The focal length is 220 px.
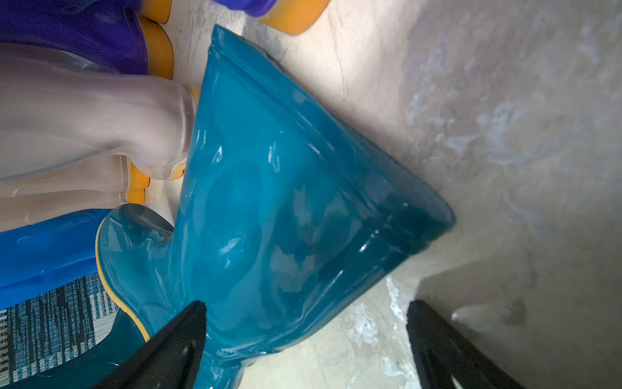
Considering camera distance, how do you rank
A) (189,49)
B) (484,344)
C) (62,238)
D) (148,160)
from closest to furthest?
(484,344)
(148,160)
(189,49)
(62,238)

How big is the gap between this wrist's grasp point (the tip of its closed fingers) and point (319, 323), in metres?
0.024

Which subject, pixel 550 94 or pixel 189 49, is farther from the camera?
pixel 189 49

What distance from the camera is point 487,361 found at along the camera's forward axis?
0.064m

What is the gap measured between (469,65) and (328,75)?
6.7 centimetres

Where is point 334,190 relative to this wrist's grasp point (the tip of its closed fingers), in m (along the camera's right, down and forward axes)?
(0.011, -0.052, 0.003)

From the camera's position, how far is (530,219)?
77 mm

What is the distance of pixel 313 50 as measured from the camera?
0.128 meters

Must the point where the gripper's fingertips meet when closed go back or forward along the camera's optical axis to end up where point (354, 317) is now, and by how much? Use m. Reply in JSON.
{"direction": "forward", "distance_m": 0.034}

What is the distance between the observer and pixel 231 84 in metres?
0.129

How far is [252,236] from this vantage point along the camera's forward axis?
13.1 centimetres

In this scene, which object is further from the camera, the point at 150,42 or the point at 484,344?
the point at 150,42

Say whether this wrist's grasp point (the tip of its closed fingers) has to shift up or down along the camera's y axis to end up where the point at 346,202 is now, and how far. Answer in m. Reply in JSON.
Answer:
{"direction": "up", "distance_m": 0.047}

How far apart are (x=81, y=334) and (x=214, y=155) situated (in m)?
0.797

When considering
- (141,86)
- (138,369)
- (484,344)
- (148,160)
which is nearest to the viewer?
(138,369)

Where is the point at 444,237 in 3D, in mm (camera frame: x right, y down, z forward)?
(58, 18, 93)

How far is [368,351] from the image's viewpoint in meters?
0.125

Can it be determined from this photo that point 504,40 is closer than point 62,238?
Yes

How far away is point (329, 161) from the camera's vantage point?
0.099 m

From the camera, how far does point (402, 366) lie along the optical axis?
0.112 m

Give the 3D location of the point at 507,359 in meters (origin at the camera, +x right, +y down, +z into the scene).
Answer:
(0.076, 0.059, 0.083)

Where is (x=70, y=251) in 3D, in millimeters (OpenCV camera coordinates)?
(-470, 109, 433)

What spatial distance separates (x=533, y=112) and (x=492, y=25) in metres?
0.032

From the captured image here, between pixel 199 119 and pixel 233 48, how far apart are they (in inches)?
1.98

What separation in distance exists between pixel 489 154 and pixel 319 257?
0.262 ft

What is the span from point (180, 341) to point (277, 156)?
82mm

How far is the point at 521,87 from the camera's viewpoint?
74mm
